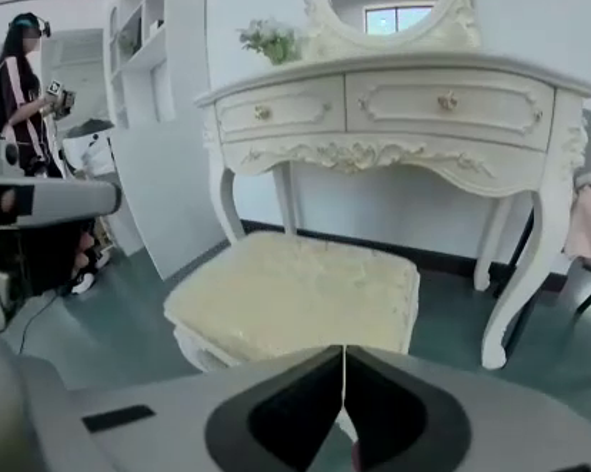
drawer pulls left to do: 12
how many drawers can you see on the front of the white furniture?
two drawers
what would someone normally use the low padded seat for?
it's normally used for sitting on.
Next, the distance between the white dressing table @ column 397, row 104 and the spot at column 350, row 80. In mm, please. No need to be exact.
112
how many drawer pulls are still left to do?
there are 12 drawer pulls left to do.
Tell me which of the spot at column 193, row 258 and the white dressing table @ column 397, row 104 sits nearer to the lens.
white dressing table @ column 397, row 104
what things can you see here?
a white dressing table, a mirror, a cushioned stool, a plant, white shelves, a person and a black gripper
